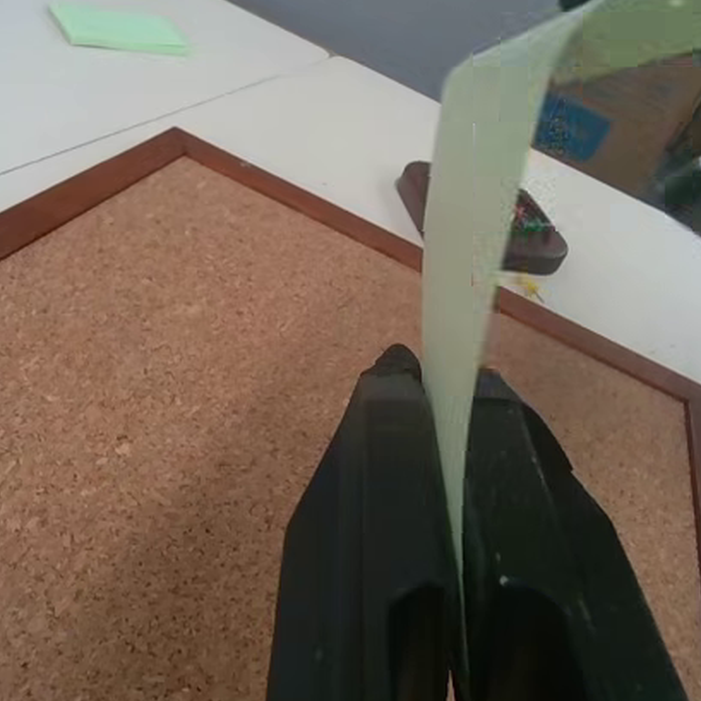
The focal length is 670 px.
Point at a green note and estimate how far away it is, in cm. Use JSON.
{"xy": [86, 26], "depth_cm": 42.5}
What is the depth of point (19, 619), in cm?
14.3
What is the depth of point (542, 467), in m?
0.068
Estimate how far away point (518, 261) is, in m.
0.361
